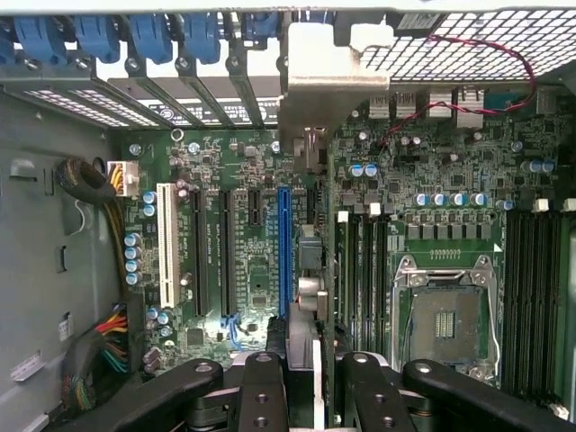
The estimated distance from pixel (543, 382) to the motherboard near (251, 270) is 23.0 cm.
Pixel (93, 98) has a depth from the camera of 16.9 cm.
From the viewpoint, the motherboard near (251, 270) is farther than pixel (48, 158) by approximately 6.9 cm.
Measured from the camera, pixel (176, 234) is 25.1 cm away.
